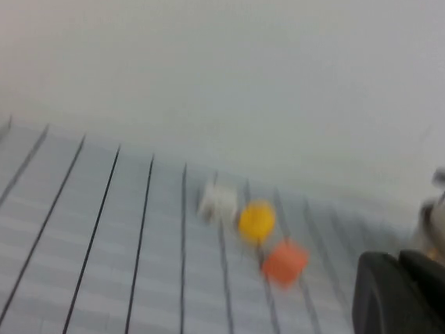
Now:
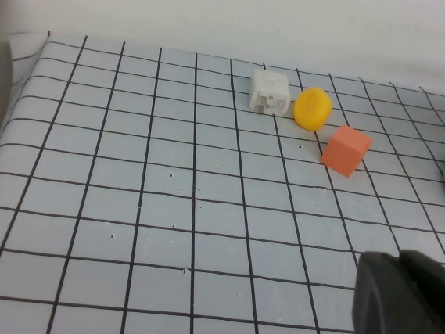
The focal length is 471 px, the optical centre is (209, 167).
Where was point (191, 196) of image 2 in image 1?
[131, 296]
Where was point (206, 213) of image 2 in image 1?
[144, 315]
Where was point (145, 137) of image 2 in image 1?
[93, 230]
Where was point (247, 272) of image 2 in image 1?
out of view
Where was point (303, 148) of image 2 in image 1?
[245, 256]
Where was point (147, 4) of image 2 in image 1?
[112, 105]
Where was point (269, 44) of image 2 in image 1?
[222, 154]
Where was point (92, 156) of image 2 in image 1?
[35, 245]
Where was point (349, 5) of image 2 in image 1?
[295, 129]
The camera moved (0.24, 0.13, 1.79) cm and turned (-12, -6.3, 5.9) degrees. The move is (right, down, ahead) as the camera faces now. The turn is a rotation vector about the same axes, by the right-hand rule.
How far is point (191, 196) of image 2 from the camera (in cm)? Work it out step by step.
In image 1: (131, 296)
Lens distortion: small
Corrected for the turn = (131, 296) rotated by (12, 6.3, -5.9) degrees = (193, 198)
Parallax in x = 193 − 191 = 2 px, too small to triangulate
Estimated depth ≈ 43.8 cm
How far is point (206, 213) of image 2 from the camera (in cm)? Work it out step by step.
In image 1: (144, 315)
Lens distortion: small
Corrected for the turn = (144, 315) rotated by (12, 6.3, -5.9) degrees = (208, 214)
Parallax in x = 208 − 206 = 2 px, too small to triangulate
Estimated depth ≈ 42.6 cm
